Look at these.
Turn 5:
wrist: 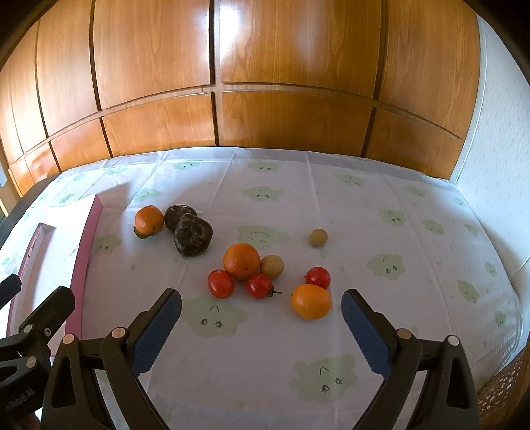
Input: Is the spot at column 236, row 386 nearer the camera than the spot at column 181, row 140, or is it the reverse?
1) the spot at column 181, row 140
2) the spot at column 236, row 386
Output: 2
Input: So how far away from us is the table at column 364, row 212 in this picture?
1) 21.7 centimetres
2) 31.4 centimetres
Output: 2
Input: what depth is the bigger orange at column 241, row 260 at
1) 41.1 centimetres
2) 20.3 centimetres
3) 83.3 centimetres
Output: 2
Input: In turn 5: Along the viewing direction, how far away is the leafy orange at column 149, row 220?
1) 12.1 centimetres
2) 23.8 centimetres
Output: 2
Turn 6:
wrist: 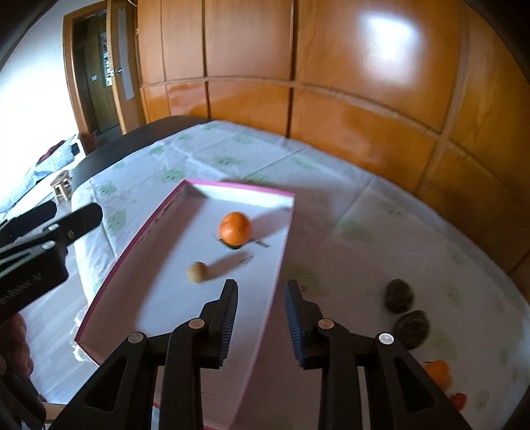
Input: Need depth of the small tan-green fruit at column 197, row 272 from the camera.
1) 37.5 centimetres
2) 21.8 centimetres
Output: 2
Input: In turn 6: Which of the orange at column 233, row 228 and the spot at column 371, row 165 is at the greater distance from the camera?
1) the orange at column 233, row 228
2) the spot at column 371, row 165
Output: 2
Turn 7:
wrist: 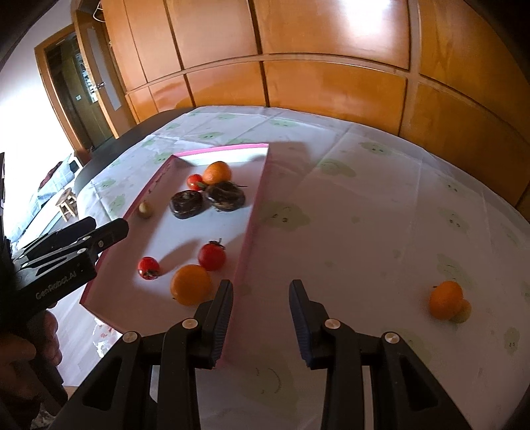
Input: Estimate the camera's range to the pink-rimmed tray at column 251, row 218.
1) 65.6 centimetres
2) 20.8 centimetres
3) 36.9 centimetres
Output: 2
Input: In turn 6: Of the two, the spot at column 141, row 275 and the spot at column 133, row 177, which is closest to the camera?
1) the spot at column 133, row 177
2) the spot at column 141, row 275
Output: 2
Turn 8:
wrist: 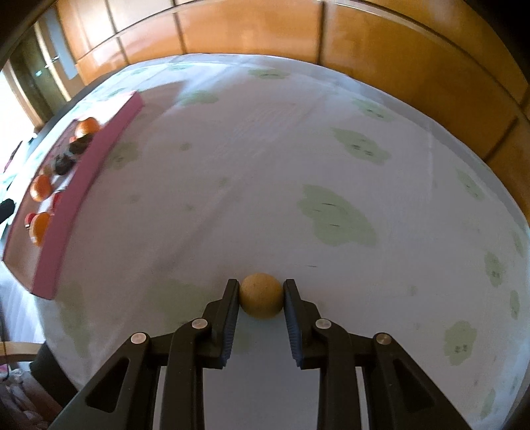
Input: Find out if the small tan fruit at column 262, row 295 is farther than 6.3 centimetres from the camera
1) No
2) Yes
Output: 2
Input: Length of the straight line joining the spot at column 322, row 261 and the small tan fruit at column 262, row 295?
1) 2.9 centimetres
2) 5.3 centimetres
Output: 2
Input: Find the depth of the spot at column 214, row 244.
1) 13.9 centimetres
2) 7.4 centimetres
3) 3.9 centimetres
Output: 1
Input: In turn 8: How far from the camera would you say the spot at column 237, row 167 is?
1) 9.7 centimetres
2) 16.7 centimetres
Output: 2
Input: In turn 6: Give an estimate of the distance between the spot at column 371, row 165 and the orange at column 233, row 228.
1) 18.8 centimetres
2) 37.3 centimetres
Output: 2
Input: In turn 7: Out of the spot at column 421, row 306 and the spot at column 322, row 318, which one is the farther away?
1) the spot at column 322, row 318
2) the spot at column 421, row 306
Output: 2
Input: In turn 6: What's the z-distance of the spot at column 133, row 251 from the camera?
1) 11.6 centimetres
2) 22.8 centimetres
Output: 2
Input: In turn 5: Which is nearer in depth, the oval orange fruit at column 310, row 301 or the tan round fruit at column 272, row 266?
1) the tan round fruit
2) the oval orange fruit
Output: 2
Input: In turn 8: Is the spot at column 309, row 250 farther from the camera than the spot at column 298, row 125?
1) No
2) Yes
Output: 1
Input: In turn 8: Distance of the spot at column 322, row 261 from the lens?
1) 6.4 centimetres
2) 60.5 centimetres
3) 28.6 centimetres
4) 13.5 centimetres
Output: 4
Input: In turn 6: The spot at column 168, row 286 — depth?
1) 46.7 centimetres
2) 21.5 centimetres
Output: 2
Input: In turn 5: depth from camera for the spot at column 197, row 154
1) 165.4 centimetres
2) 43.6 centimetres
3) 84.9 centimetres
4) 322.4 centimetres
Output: 2
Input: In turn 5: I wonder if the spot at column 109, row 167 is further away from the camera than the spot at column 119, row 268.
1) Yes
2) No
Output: 1
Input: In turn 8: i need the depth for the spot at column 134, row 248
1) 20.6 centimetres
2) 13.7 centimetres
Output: 2
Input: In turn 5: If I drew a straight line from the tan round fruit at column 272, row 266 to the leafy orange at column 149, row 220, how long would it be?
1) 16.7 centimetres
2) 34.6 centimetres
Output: 1
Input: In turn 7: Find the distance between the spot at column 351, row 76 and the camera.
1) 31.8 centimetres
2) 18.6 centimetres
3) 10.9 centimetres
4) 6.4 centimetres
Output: 1
